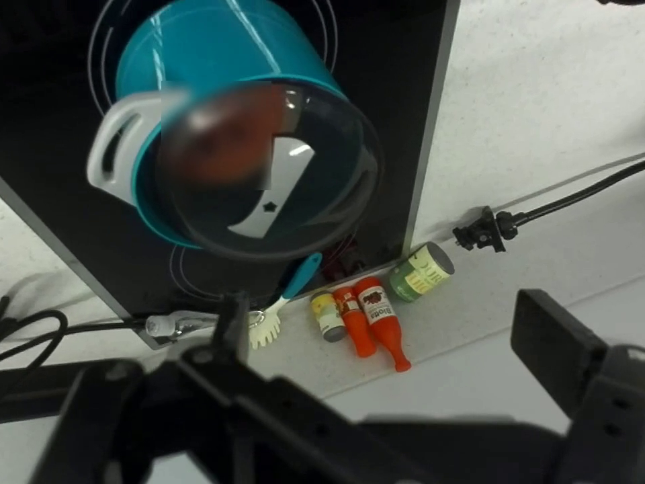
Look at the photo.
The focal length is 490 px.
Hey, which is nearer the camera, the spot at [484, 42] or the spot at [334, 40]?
The spot at [334, 40].
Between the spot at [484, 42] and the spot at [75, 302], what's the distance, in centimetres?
38.3 cm.
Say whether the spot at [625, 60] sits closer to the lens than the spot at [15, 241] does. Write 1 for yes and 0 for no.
0
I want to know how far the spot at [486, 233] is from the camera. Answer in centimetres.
51.8 cm.
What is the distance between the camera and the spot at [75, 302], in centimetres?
41.2 cm.
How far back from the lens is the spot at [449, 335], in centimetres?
58.9 cm.
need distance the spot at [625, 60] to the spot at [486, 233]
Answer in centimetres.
18.7 cm.
